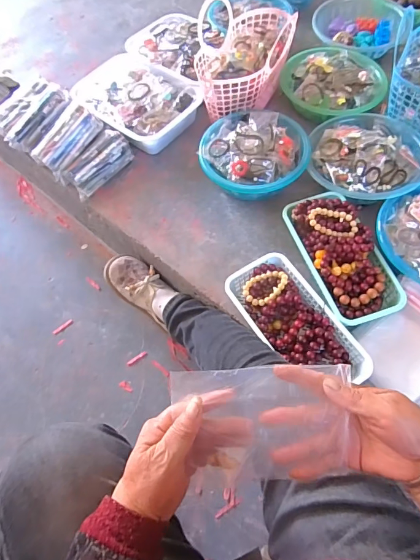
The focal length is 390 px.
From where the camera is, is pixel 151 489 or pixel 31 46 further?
pixel 31 46

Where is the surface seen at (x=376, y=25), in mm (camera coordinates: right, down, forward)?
(443, -678, 1046)

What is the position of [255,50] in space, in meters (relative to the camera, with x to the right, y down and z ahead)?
(0.098, -0.500, 0.856)

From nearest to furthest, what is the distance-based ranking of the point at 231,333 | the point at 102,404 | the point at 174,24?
the point at 231,333, the point at 102,404, the point at 174,24

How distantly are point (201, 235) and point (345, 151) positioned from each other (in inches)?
13.27

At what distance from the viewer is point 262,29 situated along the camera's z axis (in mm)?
914

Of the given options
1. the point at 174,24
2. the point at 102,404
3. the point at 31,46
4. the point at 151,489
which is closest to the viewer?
the point at 151,489

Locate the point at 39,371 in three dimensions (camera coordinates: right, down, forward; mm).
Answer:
(-380, 205, 876)

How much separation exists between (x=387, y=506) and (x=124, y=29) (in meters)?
1.306

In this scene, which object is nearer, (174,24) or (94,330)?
(94,330)

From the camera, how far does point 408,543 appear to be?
1.289ft

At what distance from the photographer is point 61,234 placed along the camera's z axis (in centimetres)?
104.9

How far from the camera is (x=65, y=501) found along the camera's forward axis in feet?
1.214

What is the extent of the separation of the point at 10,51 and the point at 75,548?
1.278 m

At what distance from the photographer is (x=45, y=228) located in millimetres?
1054

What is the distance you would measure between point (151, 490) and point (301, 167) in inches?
25.84

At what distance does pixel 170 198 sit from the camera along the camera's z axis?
2.813 ft

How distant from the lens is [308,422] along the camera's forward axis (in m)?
0.363

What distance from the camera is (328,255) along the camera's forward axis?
0.695 meters

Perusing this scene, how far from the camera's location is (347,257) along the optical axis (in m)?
0.693

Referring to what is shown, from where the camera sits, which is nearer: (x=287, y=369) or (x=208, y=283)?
(x=287, y=369)

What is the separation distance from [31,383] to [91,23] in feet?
3.404

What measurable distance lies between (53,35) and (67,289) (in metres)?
0.770
